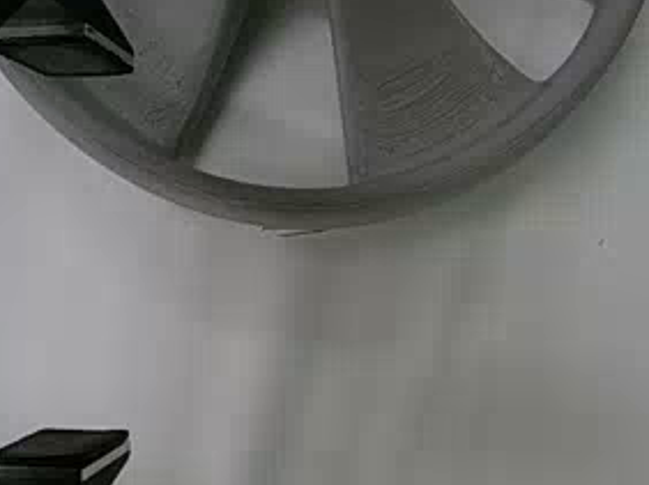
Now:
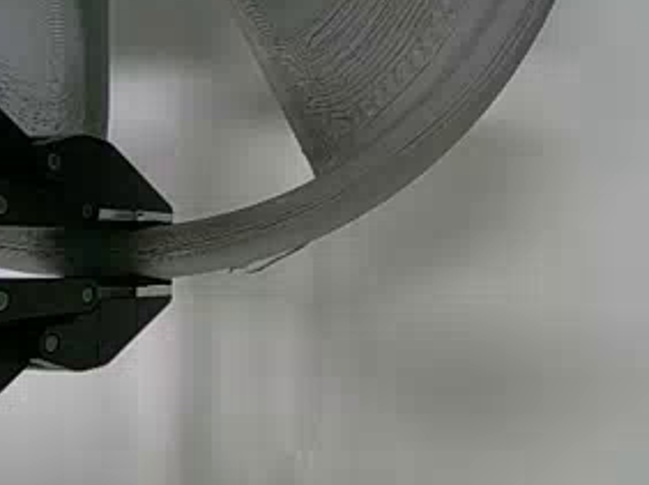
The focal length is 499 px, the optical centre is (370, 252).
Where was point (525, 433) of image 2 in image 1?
out of view
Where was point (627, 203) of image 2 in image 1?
out of view
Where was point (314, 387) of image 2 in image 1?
[409, 467]
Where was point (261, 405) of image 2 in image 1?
[344, 471]
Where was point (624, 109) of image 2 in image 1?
out of view
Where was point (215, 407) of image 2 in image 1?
[292, 460]
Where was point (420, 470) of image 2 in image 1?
out of view
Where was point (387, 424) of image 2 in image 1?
out of view
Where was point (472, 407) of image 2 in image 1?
out of view
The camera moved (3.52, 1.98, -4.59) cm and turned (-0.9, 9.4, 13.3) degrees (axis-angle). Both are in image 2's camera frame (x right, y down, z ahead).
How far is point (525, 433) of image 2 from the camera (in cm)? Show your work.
In image 1: out of view, so can't triangulate
Estimated depth ≈ 31.5 cm
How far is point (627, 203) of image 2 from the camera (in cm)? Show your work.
In image 1: out of view, so can't triangulate
Estimated depth ≈ 32.7 cm
